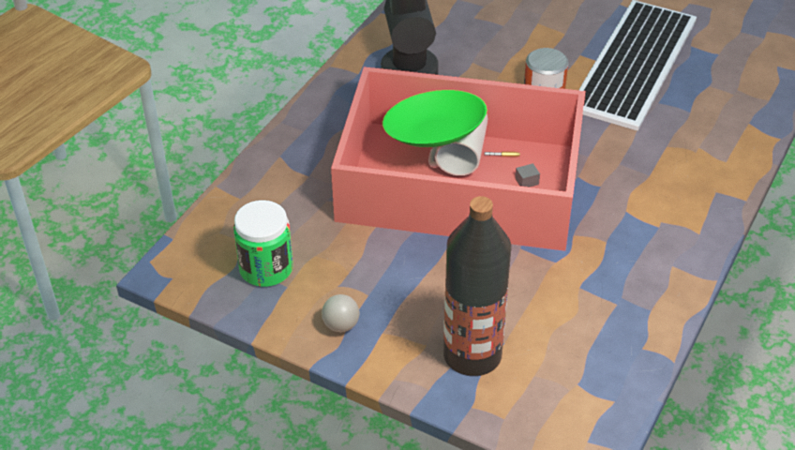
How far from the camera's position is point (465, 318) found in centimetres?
173.8

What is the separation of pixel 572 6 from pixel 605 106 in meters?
0.329

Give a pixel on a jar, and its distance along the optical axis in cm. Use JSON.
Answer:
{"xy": [262, 243], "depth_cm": 188.2}

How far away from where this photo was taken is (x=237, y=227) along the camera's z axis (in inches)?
74.20

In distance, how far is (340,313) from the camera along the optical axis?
6.064 feet

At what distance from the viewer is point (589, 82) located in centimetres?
227.4

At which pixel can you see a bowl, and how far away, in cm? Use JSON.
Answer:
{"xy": [435, 118], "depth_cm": 210.0}

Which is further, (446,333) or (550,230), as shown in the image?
(550,230)

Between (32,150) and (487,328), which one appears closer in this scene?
(487,328)

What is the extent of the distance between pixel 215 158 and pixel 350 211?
47.52 inches

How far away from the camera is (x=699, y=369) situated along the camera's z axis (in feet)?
8.800

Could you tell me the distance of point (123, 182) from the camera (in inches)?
122.20

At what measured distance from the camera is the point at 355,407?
8.591 feet

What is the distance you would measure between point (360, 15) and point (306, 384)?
1325mm

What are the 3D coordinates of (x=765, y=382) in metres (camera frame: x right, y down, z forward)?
(0.785, 0.335, 2.658)

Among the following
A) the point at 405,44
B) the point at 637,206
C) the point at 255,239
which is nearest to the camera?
the point at 255,239

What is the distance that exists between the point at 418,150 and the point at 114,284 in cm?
101.3

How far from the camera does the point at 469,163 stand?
6.925 feet

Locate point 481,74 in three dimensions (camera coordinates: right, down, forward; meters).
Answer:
(0.156, -0.280, 2.320)
